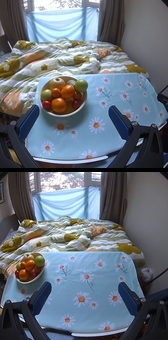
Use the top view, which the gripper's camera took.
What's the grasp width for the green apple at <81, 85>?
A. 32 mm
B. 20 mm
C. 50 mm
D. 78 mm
C.

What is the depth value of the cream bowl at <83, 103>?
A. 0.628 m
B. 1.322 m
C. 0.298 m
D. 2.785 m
C.

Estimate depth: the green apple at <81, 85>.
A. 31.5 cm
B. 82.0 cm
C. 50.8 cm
A.

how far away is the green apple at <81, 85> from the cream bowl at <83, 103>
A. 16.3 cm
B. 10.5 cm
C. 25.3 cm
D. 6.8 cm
D.

